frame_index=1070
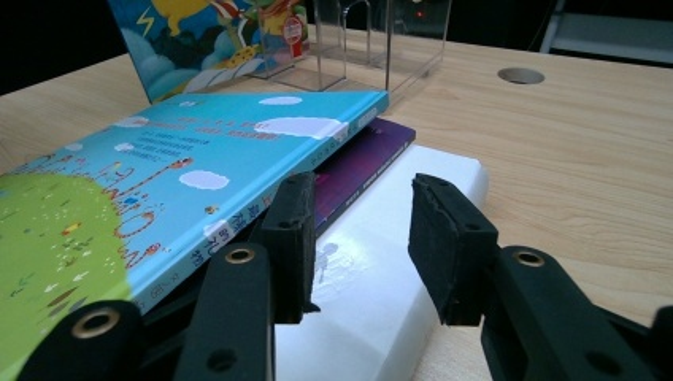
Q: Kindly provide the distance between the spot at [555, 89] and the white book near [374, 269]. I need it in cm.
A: 33.3 cm
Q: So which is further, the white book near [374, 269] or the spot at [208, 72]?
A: the spot at [208, 72]
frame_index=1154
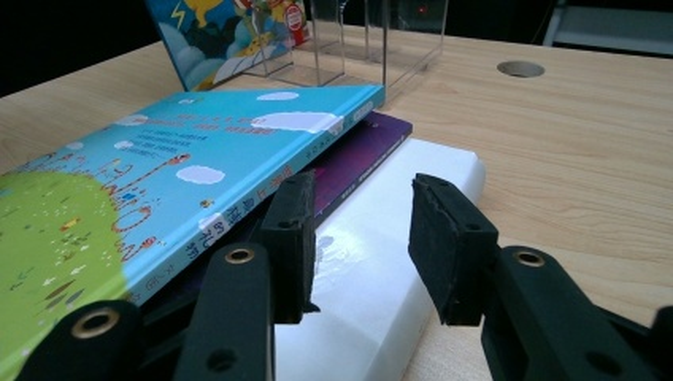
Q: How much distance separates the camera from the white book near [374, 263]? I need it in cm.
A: 15.3 cm
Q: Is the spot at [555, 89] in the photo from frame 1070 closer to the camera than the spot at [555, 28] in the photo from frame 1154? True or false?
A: true
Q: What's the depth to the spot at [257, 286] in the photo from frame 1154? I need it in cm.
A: 6.3 cm
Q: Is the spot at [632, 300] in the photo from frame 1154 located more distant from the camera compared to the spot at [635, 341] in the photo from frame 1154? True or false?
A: true
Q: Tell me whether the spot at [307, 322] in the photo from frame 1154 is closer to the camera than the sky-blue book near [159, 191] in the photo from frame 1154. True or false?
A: true
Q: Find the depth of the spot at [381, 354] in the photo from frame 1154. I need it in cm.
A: 12.5 cm
